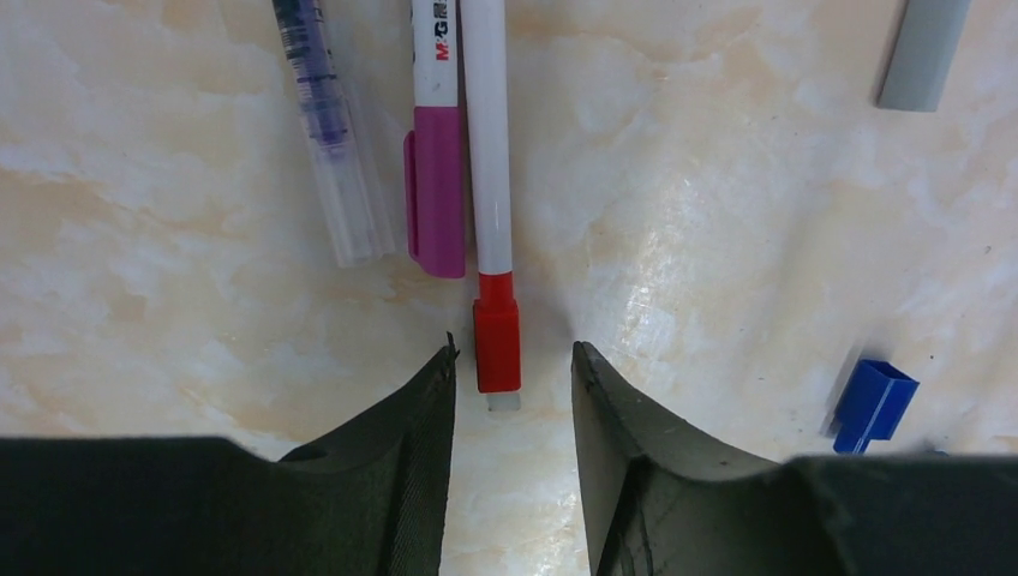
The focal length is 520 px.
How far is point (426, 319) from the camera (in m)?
0.15
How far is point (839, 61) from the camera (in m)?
0.13
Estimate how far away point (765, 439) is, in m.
0.18
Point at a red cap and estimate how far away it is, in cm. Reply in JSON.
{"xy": [496, 311], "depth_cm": 13.7}
